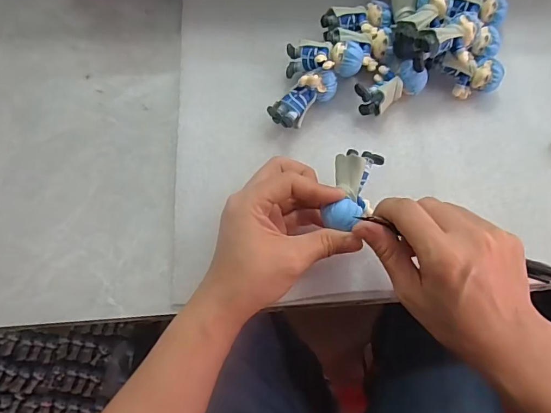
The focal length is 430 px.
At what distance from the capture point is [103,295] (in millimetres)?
323

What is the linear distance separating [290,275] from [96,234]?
0.546ft

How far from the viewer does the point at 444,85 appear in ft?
1.234

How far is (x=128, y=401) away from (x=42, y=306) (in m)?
0.111

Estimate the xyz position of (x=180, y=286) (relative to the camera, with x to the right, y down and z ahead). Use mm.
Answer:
(-71, 60, 321)

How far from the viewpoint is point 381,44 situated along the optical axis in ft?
1.192

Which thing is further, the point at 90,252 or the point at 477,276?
the point at 90,252

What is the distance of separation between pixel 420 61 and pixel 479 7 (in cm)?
9.5

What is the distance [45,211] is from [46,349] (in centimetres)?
78.0

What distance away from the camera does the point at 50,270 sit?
33.0cm

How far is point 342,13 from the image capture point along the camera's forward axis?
1.218ft

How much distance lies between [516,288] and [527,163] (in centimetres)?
15.1

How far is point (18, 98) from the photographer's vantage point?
1.258ft

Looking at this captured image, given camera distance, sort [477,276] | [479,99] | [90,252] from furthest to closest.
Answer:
[479,99] > [90,252] > [477,276]

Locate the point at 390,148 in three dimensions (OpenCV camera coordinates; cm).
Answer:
(9.6, -4.9, 35.7)

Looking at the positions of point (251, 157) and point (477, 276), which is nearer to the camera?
point (477, 276)

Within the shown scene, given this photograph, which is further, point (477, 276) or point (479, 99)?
point (479, 99)

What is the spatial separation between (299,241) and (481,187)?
16.9 centimetres

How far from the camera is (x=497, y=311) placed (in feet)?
0.782

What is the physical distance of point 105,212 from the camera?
13.55 inches

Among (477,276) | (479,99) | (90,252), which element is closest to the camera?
(477,276)

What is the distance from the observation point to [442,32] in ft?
1.068

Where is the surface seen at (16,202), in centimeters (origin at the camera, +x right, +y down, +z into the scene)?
(-21.0, -0.3, 35.1)
